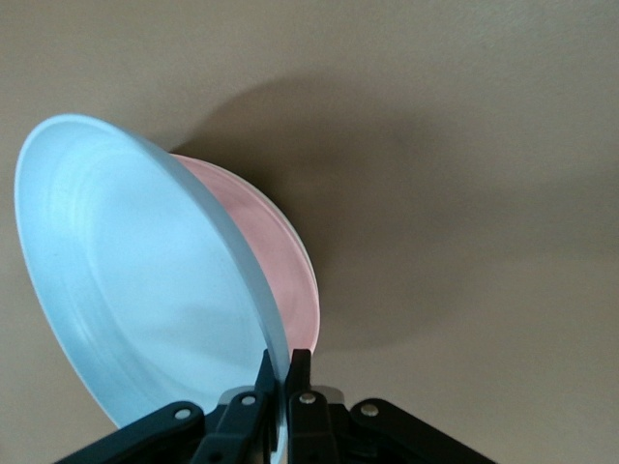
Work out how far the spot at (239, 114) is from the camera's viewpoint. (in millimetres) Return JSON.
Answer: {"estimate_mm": 234}
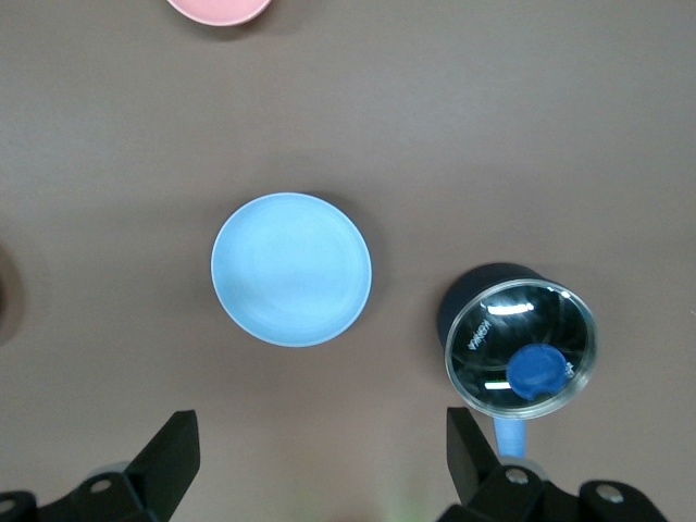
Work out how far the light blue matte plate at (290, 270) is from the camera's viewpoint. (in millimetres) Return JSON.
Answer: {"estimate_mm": 543}
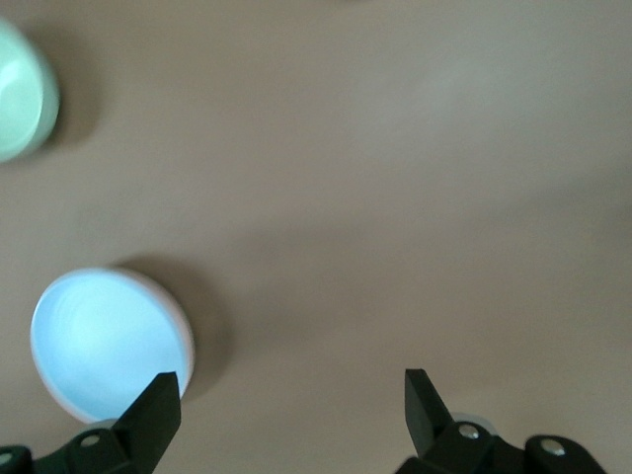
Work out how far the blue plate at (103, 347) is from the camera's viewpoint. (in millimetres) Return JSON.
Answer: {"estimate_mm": 448}
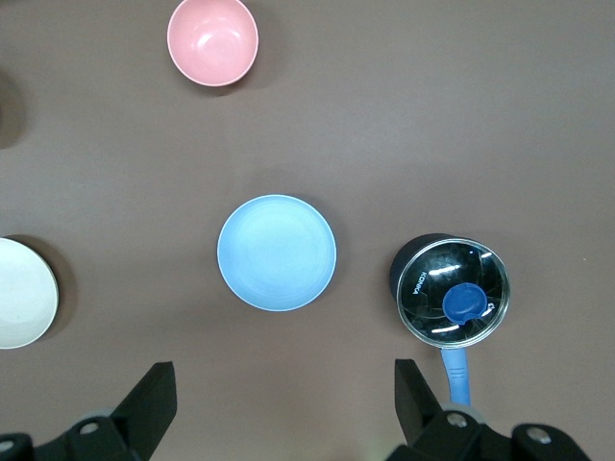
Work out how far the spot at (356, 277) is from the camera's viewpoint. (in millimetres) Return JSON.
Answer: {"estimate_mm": 646}
